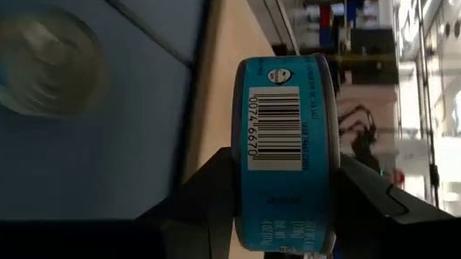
The barcoded side label, length end to end? -> 0.028m
How wide is the barcoded side label from the gripper's point of view? -> 0.017m
